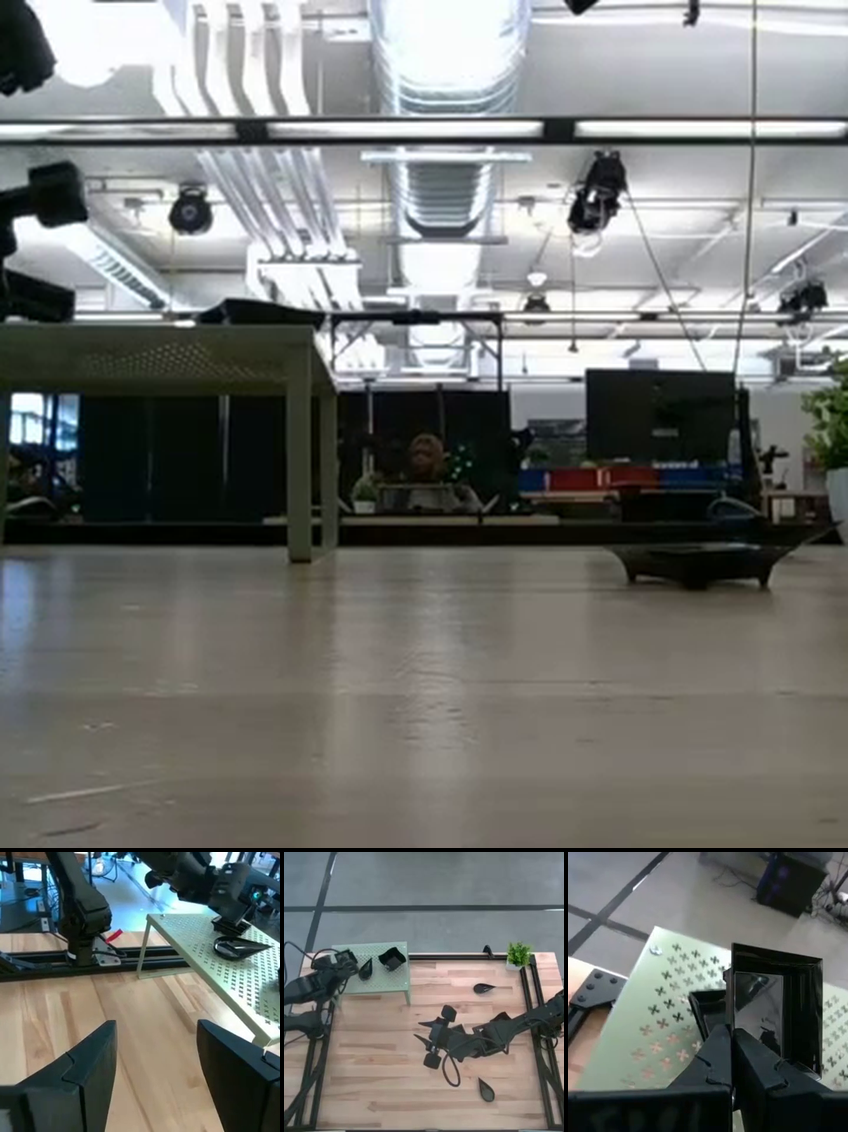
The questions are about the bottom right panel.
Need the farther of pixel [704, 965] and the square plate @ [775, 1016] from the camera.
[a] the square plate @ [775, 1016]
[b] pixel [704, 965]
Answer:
b
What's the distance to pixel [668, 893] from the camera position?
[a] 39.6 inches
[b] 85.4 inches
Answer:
b
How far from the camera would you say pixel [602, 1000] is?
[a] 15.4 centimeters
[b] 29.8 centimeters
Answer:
b
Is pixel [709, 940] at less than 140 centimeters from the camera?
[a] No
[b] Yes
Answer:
a
